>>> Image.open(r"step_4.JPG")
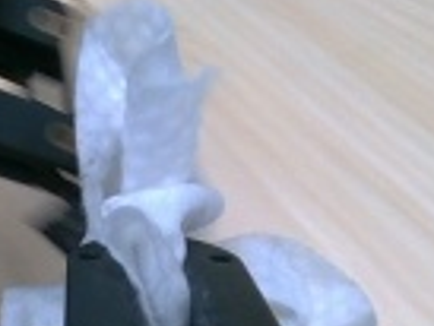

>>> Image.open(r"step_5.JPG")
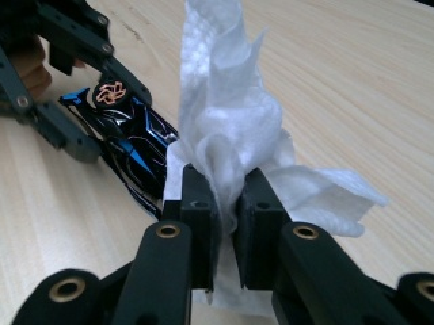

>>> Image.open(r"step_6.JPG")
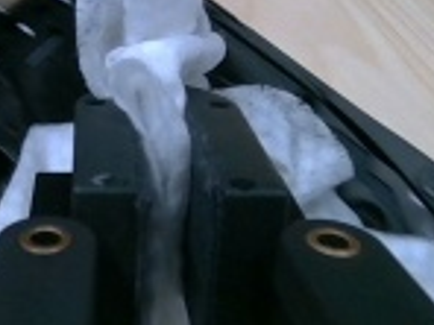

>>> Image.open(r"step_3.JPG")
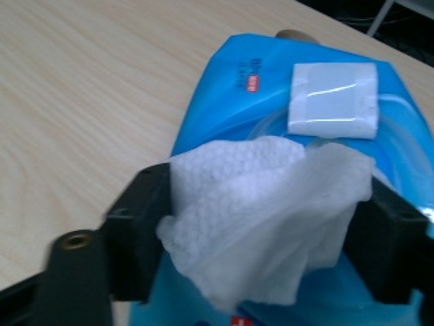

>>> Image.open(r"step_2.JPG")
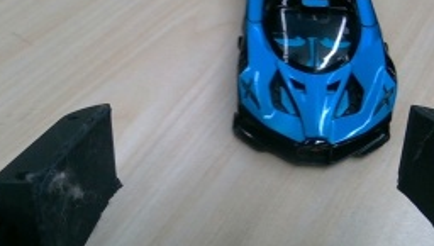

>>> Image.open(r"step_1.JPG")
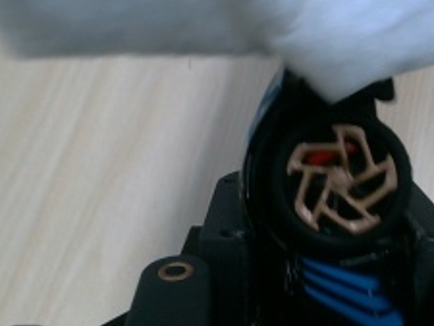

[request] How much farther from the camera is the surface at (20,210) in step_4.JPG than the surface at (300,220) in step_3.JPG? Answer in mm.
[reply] 122
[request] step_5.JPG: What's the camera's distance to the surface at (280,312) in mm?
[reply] 70
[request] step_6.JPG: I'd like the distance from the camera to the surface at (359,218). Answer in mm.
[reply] 106
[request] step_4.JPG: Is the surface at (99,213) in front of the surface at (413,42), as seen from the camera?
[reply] Yes
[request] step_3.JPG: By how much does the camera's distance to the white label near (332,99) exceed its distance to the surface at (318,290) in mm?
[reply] 39
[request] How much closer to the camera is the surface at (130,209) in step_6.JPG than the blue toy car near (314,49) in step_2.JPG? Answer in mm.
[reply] 87
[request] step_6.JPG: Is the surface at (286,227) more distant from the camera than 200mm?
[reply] No
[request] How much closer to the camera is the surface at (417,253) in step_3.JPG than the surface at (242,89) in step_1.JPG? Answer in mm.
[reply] 119
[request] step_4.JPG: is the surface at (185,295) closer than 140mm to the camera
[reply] Yes
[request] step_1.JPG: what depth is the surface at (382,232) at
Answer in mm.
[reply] 73
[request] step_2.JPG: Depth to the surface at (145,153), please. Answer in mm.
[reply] 163
